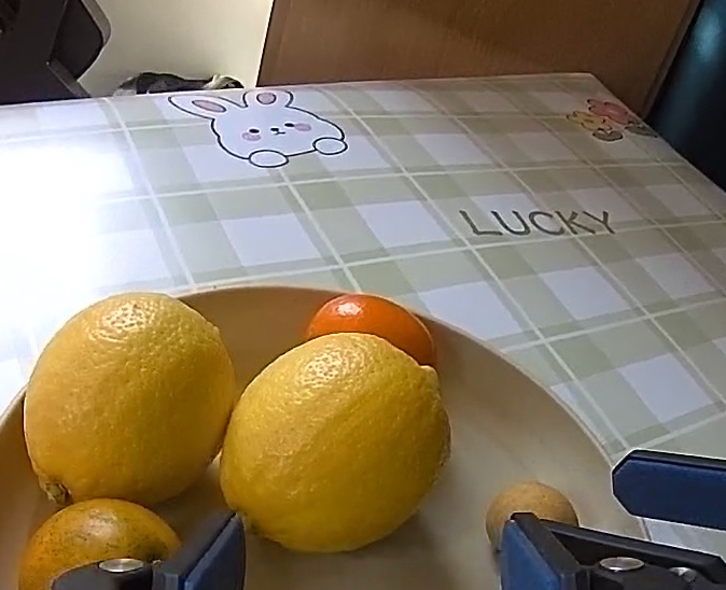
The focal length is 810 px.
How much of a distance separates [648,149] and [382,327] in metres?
0.329

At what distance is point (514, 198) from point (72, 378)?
0.274 meters

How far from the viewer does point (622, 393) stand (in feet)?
1.028

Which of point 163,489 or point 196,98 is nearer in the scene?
point 163,489

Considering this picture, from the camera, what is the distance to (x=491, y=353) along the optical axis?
274 millimetres

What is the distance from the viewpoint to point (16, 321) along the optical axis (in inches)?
10.65

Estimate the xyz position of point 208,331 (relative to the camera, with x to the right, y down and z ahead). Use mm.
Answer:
(-42, 10, 215)

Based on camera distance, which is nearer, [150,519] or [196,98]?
[150,519]

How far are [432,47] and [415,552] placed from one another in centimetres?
45.9

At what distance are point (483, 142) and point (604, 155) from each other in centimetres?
8.7

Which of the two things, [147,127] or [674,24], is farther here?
[674,24]

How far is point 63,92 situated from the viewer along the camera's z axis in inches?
38.15

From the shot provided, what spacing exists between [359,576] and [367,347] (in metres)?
0.067

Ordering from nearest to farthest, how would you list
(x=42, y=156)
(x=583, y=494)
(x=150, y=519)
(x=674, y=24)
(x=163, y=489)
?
(x=150, y=519)
(x=163, y=489)
(x=583, y=494)
(x=42, y=156)
(x=674, y=24)

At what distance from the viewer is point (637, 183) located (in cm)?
46.1

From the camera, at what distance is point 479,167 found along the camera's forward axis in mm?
430

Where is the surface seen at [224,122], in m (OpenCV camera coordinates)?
(-0.071, -0.090, 0.407)

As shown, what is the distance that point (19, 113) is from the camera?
376mm

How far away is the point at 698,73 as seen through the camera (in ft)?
1.880

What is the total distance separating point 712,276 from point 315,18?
354 mm

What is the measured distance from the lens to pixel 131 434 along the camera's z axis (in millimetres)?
191

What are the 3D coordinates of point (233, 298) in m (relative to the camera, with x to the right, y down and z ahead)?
(-0.043, 0.001, 0.265)

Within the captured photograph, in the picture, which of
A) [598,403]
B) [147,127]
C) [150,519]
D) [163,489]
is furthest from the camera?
[147,127]
